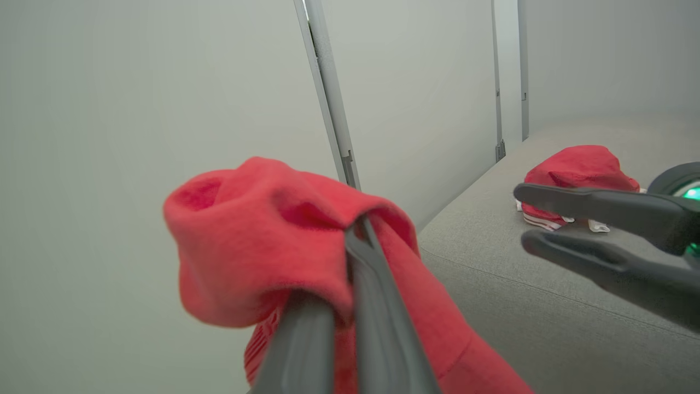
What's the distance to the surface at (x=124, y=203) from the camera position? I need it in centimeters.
42.6 centimeters
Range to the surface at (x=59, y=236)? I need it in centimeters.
37.4 centimeters
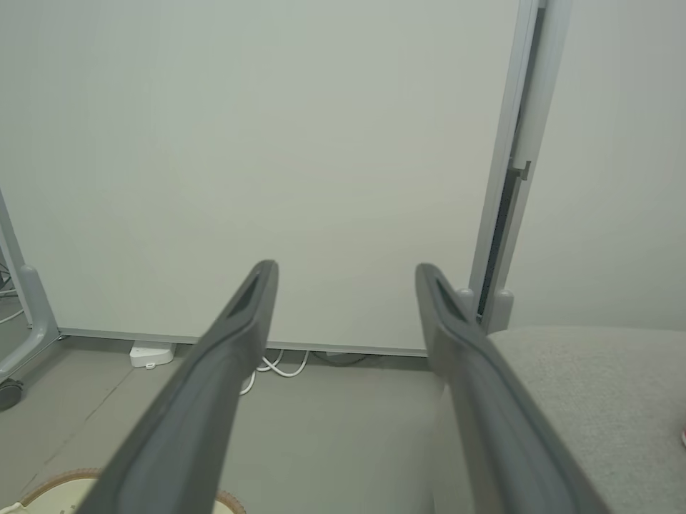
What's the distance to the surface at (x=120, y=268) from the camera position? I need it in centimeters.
74.3 centimeters
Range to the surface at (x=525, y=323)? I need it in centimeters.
73.6 centimeters
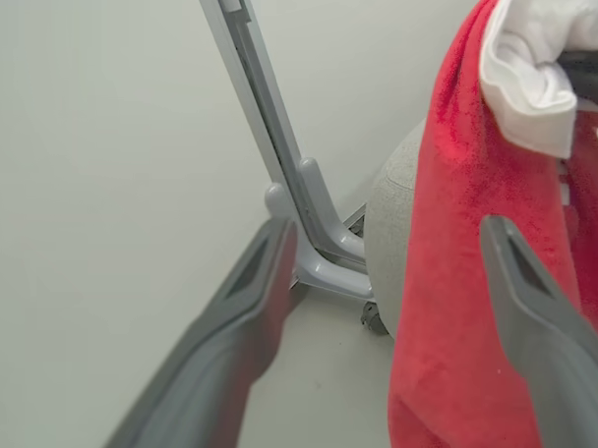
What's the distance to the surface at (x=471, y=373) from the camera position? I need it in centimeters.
12.5 centimeters
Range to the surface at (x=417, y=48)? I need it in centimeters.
94.5 centimeters
